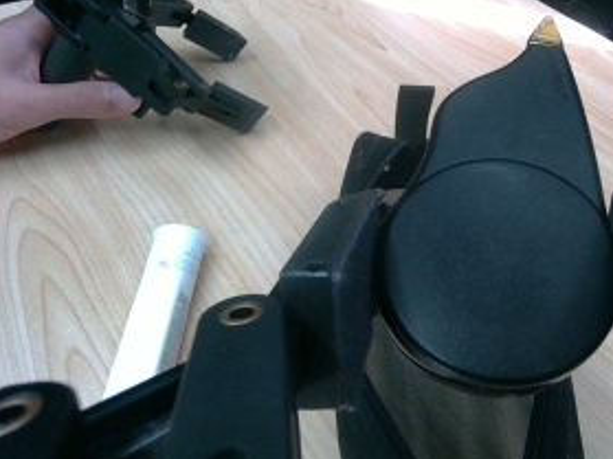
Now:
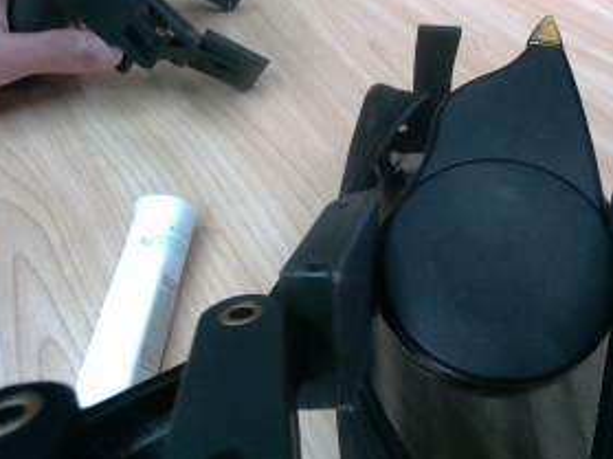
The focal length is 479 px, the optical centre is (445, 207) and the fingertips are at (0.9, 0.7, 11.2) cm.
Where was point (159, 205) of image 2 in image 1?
[175, 233]
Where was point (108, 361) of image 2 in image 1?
[134, 366]
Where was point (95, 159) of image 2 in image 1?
[111, 193]
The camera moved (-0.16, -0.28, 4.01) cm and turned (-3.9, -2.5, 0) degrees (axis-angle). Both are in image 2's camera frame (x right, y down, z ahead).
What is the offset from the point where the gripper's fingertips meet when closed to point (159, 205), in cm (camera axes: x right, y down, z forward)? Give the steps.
In image 1: (175, 233)
Lens distortion: small
Corrected for the turn = (175, 233) rotated by (3.9, 2.5, 0) degrees = (202, 200)
Parallax in x = 202 - 159 = 43 px
Pixels from centre = 202 - 445 = -243 px
Depth = (focal length * move right - pixels from centre * move ahead) / parallax = (479 * (-0.16) - (-243) * 4.01) / 43 = (-76.64 - (-974.43)) / 43 = 897.79 / 43 = 20.9 cm
Right of the camera = (x - centre x) * depth / focal length = (159 - 445) * 20.9 / 479 = -12.5 cm
Down from the camera = (y - centre y) * depth / focal length = (205 - 207) * 20.9 / 479 = -0.1 cm
Offset = (right, down, depth) - fingertips = (-12.5, -0.1, 20.9) - (0.9, 0.7, 11.2) = (-13.4, -0.8, 9.7) cm
If I closed now, would that point be between the fingertips? no
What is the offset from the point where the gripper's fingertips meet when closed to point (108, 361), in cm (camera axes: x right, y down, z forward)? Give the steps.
In image 1: (134, 366)
Lens distortion: small
Corrected for the turn = (134, 366) rotated by (3.9, 2.5, 0) degrees = (169, 327)
Parallax in x = 169 - 108 = 61 px
Pixels from centre = 169 - 445 = -276 px
Depth = (focal length * move right - pixels from centre * move ahead) / parallax = (479 * (-0.16) - (-276) * 4.01) / 61 = (-76.64 - (-1106.76)) / 61 = 1030.12 / 61 = 16.9 cm
Right of the camera = (x - centre x) * depth / focal length = (108 - 445) * 16.9 / 479 = -11.9 cm
Down from the camera = (y - centre y) * depth / focal length = (361 - 207) * 16.9 / 479 = 5.4 cm
Offset = (right, down, depth) - fingertips = (-11.9, 5.4, 16.9) - (0.9, 0.7, 11.2) = (-12.8, 4.7, 5.7) cm
If I closed now, would that point be between the fingertips? no
